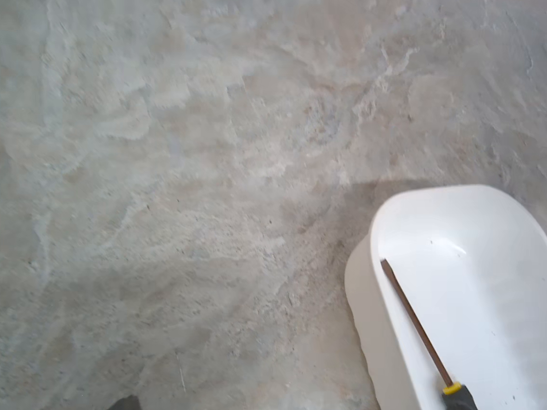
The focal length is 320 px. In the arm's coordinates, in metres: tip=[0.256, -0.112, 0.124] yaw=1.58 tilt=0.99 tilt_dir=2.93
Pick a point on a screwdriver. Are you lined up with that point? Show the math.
Screwdriver: at (417, 320)
Going straight down, the gripper lands at: (241, 396)
Gap right in the picture ≈ 0.127 m
Gap up in the picture ≈ 0.047 m
Picture right, in the arm's axes = (cos(yaw), sin(yaw)) = (cos(1.58), sin(1.58)) = (-0.009, 1.000)
Picture up, in the arm's axes = (-sin(yaw), cos(yaw)) = (-1.000, -0.009)
Move = gap right × picture right + gap up × picture up = 0.127 × (-0.009, 1.000) + 0.047 × (-1.000, -0.009) = (-0.048, 0.127) m
Target = tip + move = (0.256, -0.112) + (-0.048, 0.127) = (0.208, 0.015) m
Length of the move = √((-0.048)² + 0.127²) = 0.136 m
Lined up (within 0.02 m)? 0.136 ≥ 0.02, so no
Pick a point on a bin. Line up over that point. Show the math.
Bin: at (520, 296)
Going straight down, the gripper lands at: (241, 396)
Gap right in the picture ≈ 0.218 m
Gap up in the picture ≈ 0.067 m
Picture right, in the arm's axes = (cos(yaw), sin(yaw)) = (cos(1.58), sin(1.58)) = (-0.009, 1.000)
Picture up, in the arm's axes = (-sin(yaw), cos(yaw)) = (-1.000, -0.009)
Move = gap right × picture right + gap up × picture up = 0.218 × (-0.009, 1.000) + 0.067 × (-1.000, -0.009) = (-0.069, 0.217) m
Target = tip + move = (0.256, -0.112) + (-0.069, 0.217) = (0.187, 0.105) m
Length of the move = √((-0.069)² + 0.217²) = 0.228 m
Lined up already (within 0.02 m)? 0.228 ≥ 0.02, so no
